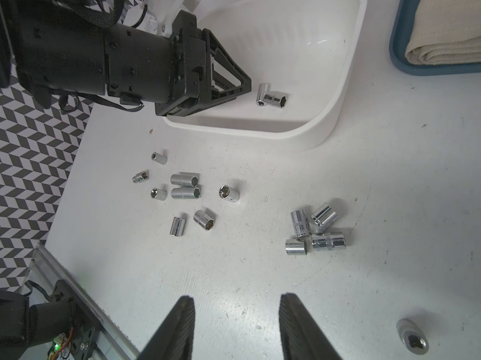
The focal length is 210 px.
Does the right side of the frame lie nearer to the small socket located at x=158, y=157 than the left side does?
A. yes B. no
B. no

Would the NumPy slice img[:, img.shape[1] // 2:] include the part of the beige cloth located at x=457, y=34?
A. no B. yes
B. yes

